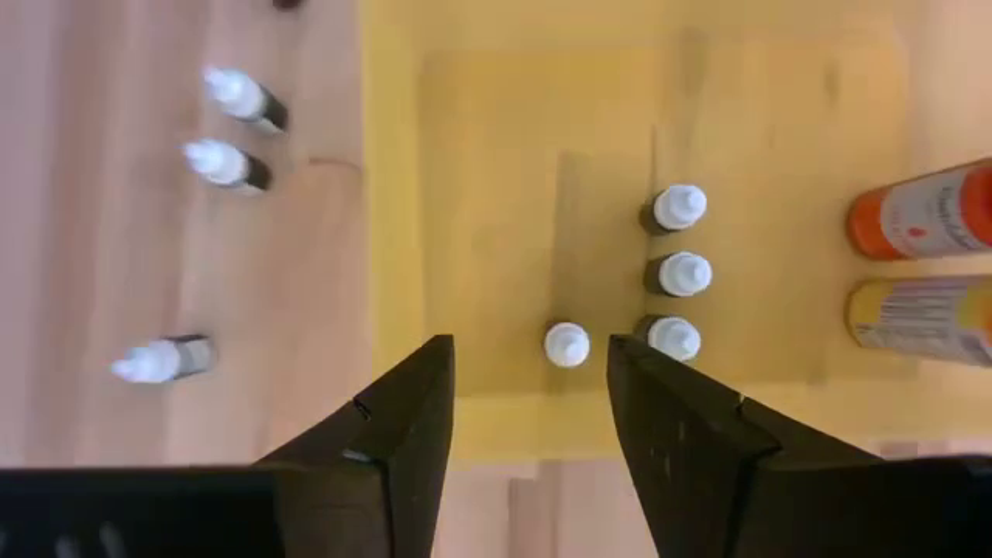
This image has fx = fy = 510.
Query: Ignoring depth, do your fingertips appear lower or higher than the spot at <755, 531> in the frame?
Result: higher
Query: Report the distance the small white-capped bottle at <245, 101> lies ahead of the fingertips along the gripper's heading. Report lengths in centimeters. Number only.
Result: 12.8
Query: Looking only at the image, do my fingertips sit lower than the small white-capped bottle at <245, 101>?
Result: yes
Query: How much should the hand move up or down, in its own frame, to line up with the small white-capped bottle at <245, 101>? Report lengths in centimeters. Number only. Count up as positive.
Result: 5.1
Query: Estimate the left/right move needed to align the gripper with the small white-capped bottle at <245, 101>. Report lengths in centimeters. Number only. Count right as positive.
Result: -11.5
